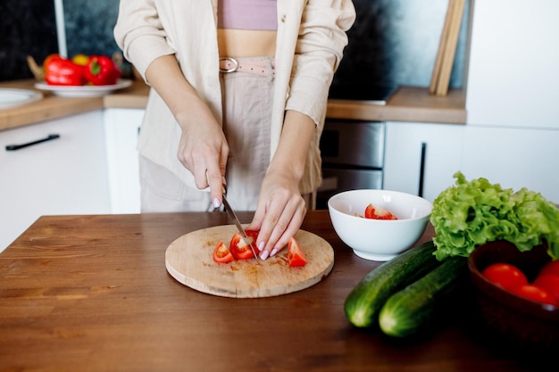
Question: Give the depth of the white bowl located at <379, 229> relative to the camera. Answer in a sentence.
Answer: Measured from the camera, the white bowl located at <379, 229> is 1.40 metres away.

Question: Give the depth of the kitchen knife relative to the camera. Answer in a sentence.
Answer: Measured from the camera, the kitchen knife is 1.42 metres away.

Question: Give the depth of the white plate located at <83, 89> relative to the camera. Answer in a sentence.
Answer: Measured from the camera, the white plate located at <83, 89> is 2.44 metres away.

Question: Give the depth of the cucumber located at <387, 283> relative to the camera. Answer in a sentence.
Answer: Measured from the camera, the cucumber located at <387, 283> is 1.21 metres away.

Question: Give the depth of the beige trousers relative to the camera. Answer in a sentence.
Answer: Measured from the camera, the beige trousers is 1.83 metres away.

Question: Give the depth of the red tomato located at <504, 276> relative to the camera. Answer in a sentence.
Answer: Measured from the camera, the red tomato located at <504, 276> is 1.18 metres away.

Question: Please report how much more distance separates the camera from the point at <415, 22> than from the point at <260, 68>. Answer in a sentence.
Answer: With the point at <260, 68> set to zero depth, the point at <415, 22> sits at 1.01 metres.

Question: Roughly how far is the kitchen knife located at <238, 225> from the point at <104, 316> in the actual scene? Answer in a sentence.
Answer: Going straight from the kitchen knife located at <238, 225> to the point at <104, 316> covers 0.27 metres.

